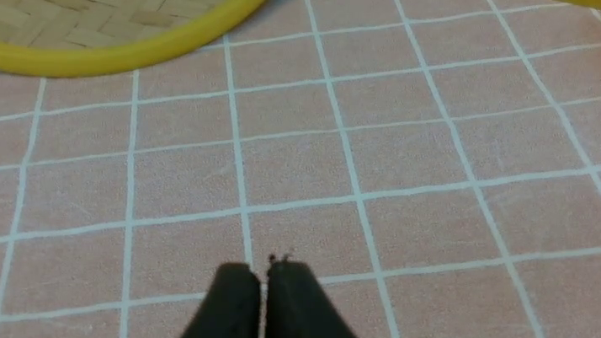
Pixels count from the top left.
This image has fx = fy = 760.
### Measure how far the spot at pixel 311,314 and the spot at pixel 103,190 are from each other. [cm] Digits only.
24.3

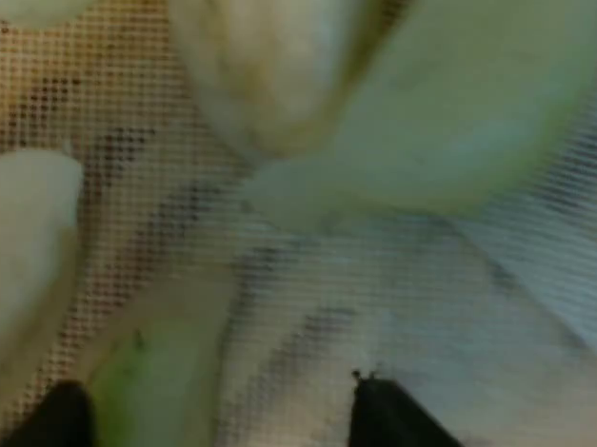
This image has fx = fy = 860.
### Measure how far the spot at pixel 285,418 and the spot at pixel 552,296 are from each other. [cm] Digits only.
4.5

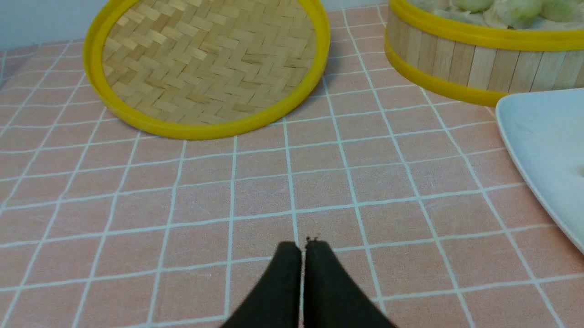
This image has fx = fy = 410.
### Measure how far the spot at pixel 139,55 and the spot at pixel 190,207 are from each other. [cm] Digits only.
22.2

